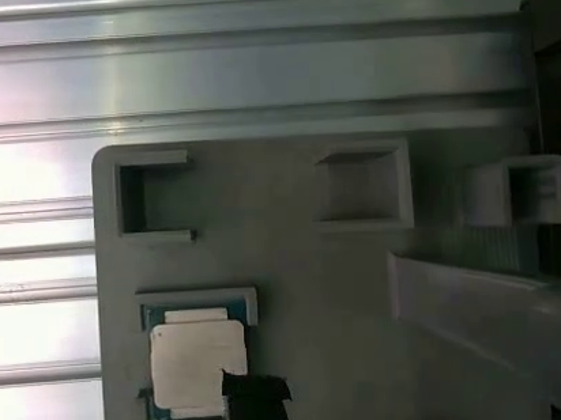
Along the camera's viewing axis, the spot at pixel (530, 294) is 0.150 m out.
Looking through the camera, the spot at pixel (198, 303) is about 0.246 m away.
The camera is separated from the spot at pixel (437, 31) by 0.282 m.
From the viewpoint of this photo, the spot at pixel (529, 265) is 0.281 m away.
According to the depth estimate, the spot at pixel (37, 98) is 0.253 m from the camera.
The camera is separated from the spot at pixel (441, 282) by 0.216 m.
